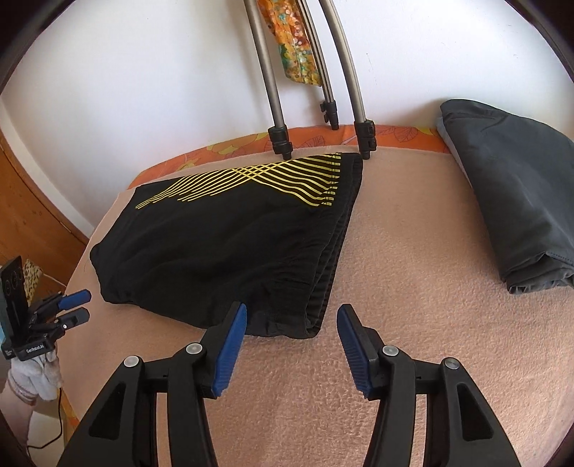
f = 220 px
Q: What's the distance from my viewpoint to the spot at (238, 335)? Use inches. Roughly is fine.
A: That's 4 in.
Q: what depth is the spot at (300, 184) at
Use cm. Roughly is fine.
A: Somewhere near 21 cm.
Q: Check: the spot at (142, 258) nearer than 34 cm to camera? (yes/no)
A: yes
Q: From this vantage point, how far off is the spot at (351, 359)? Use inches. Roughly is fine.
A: About 3 in.
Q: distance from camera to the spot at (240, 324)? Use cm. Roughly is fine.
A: Close to 10 cm.
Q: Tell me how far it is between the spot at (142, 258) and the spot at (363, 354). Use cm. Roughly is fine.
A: ~27 cm
